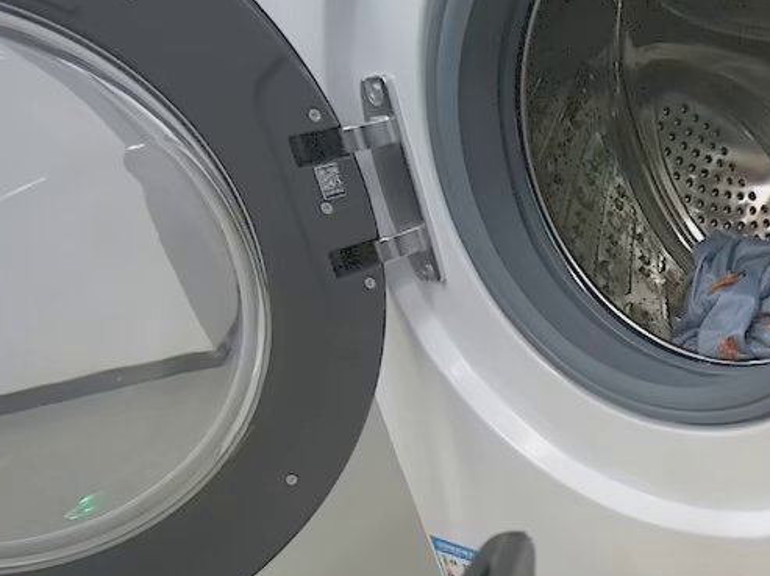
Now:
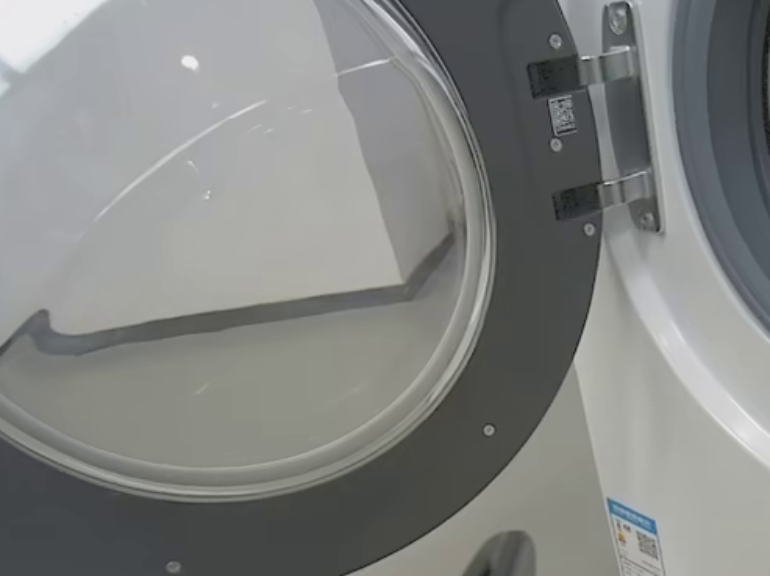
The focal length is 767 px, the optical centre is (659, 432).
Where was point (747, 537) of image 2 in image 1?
[562, 556]
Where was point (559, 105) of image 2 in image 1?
[326, 172]
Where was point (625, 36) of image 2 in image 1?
[383, 107]
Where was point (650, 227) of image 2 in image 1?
[431, 276]
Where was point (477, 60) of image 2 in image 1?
[239, 136]
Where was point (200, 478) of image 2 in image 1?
out of view
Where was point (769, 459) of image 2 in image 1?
[569, 480]
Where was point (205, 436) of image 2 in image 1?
out of view
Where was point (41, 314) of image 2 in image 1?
out of view
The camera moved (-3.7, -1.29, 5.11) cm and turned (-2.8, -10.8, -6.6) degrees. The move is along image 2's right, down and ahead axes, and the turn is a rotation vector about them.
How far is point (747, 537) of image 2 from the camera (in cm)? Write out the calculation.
Same point in image 1: (562, 556)
Lens distortion: small
Corrected for the turn = (562, 556) rotated by (2.8, 10.8, 6.6) degrees = (696, 513)
Shift in x = 696 - 747 = -51 px
Pixels from centre = 696 - 659 = 37 px
Depth = (focal length * move right - pixels from centre * move ahead) / shift = (767 * (-3.7) - 37 * 5.11) / (-51) = (-2837.9 - 189.07) / (-51) = -3026.97 / (-51) = 59.4 cm
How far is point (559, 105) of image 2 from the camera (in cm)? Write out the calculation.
Same point in image 1: (326, 172)
Lens distortion: small
Corrected for the turn = (326, 172) rotated by (2.8, 10.8, 6.6) degrees = (514, 118)
Shift in x = 514 - 559 = -45 px
Pixels from centre = 514 - 659 = -145 px
Depth = (focal length * move right - pixels from centre * move ahead) / shift = (767 * (-3.7) - (-145) * 5.11) / (-45) = (-2837.9 - (-740.95)) / (-45) = -2096.95 / (-45) = 46.6 cm
